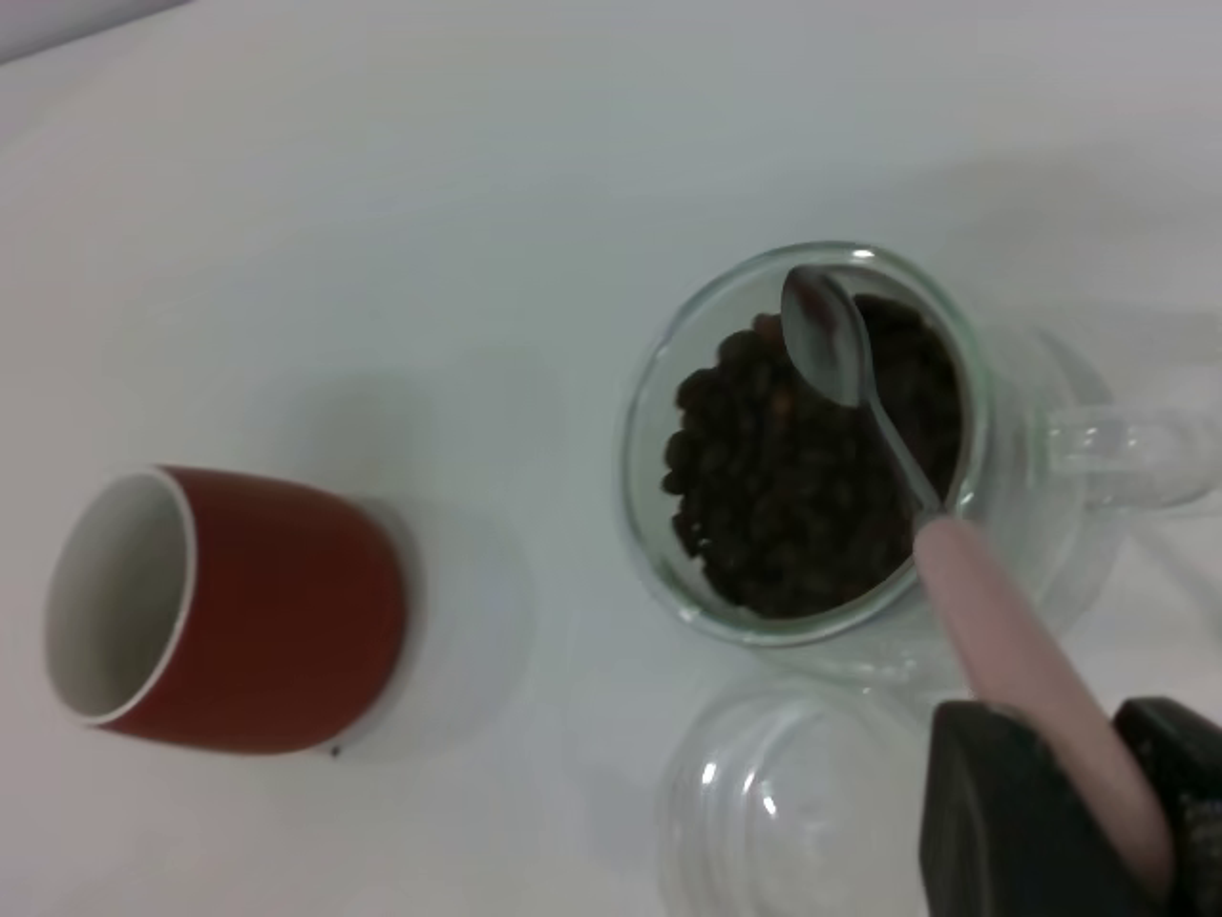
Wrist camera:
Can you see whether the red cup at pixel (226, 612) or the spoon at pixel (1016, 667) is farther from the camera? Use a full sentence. Looking at the red cup at pixel (226, 612) and the spoon at pixel (1016, 667), the one further back is the red cup.
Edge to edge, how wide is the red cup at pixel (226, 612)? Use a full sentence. The real width of the red cup at pixel (226, 612) is roughly 11.2 cm.
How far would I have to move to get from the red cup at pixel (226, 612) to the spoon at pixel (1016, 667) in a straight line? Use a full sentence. Taking depth into account, the red cup at pixel (226, 612) and the spoon at pixel (1016, 667) are 26.6 cm apart.
